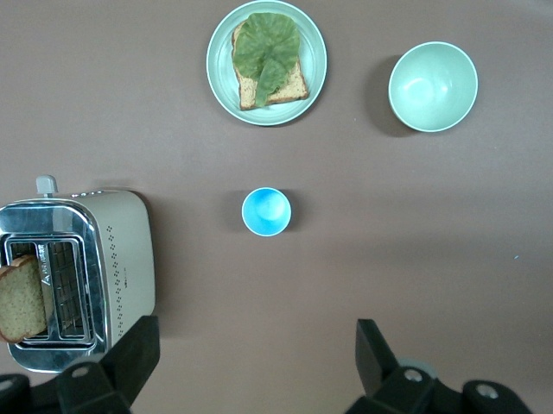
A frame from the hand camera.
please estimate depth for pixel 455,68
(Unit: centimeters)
52.2 cm.
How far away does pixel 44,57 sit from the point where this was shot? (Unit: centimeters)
58.6 cm.
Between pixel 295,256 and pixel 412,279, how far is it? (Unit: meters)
0.219 m.
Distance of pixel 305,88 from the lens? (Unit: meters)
0.551 m.
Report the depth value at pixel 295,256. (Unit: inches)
24.3 in.
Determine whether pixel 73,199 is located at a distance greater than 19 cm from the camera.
Yes.
